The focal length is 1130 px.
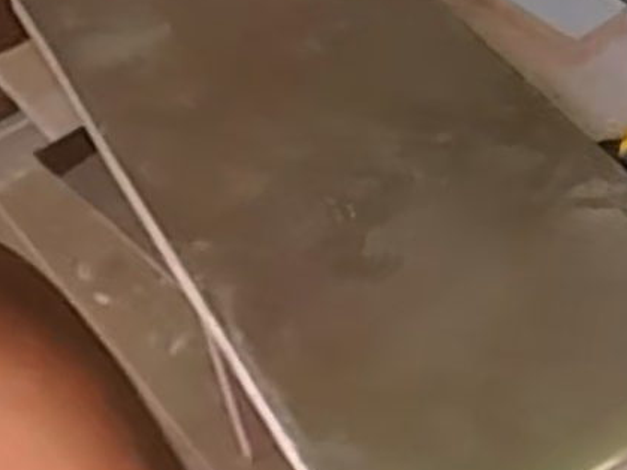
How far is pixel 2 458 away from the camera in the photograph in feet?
0.963

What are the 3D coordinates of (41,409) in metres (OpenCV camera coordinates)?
(-0.067, 0.043, 0.293)

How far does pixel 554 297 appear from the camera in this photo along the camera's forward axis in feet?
1.914

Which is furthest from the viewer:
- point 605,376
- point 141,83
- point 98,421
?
point 141,83

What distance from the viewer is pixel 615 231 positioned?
24.04 inches

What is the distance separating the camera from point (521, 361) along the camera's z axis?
56.0 centimetres

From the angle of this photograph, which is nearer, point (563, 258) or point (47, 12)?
point (563, 258)

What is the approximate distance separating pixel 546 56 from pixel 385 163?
0.157m

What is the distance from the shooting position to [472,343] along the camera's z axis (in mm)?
571

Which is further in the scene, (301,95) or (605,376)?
(301,95)

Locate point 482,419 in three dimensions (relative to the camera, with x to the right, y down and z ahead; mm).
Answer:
(82, 90, 547)

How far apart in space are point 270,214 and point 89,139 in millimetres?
152

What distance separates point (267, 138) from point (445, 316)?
177 mm

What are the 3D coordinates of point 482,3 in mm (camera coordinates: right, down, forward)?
(117, -160, 776)

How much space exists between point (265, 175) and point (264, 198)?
20mm

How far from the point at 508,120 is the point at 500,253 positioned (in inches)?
4.07

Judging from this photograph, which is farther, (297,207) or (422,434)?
(297,207)

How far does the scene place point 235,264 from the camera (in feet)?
2.042

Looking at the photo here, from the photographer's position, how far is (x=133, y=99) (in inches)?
28.67

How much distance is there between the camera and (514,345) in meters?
0.567

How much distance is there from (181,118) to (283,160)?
7.7 cm

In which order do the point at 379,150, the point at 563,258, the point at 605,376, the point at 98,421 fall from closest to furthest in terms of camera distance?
the point at 98,421 → the point at 605,376 → the point at 563,258 → the point at 379,150

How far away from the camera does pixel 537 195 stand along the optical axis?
2.078 ft
